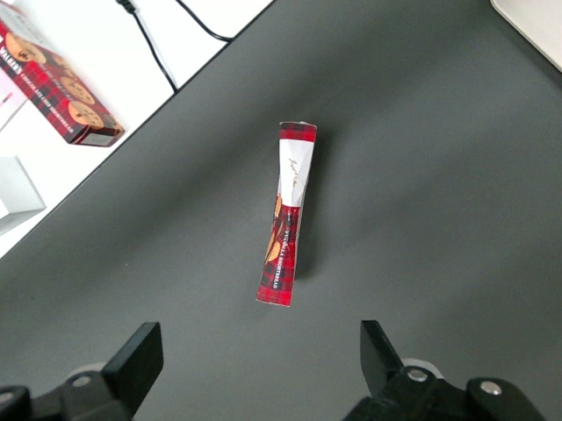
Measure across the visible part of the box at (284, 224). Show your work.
Real span ≈ 21.0 cm
Opposite edges: (273, 304), (299, 122)
Span in pixels = √((299 - 273)² + (304 - 122)²) = 184 px
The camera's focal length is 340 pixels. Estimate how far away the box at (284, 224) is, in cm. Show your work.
Distance from the camera = focal length × real span / span in pixels = 340 × 21.0 / 184 = 38.8 cm
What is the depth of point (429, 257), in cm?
47.5
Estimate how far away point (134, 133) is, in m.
0.504
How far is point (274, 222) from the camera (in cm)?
44.9
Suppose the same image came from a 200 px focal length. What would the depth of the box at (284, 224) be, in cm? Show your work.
Distance from the camera = focal length × real span / span in pixels = 200 × 21.0 / 184 = 22.8 cm
